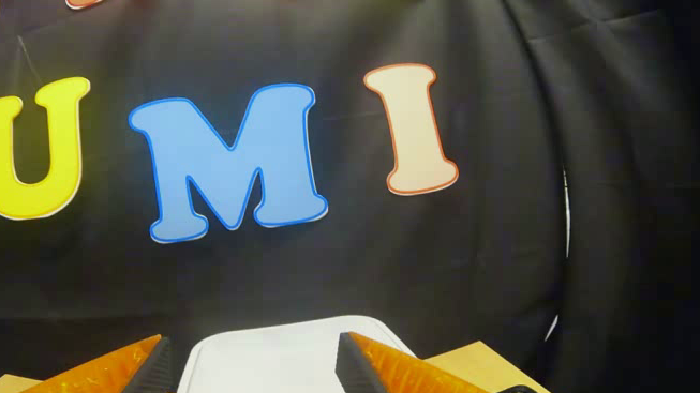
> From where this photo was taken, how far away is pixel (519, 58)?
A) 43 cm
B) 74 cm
B) 74 cm
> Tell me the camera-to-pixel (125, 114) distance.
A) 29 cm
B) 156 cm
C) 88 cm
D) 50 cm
D) 50 cm
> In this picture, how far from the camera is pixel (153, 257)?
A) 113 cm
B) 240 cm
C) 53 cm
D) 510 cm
C) 53 cm
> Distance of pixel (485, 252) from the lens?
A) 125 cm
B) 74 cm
B) 74 cm
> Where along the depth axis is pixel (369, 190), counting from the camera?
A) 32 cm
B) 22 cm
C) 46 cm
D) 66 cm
D) 66 cm
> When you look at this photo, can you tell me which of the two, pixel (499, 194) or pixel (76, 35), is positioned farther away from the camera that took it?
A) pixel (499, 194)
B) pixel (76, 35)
A) pixel (499, 194)
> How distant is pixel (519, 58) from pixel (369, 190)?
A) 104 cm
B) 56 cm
B) 56 cm
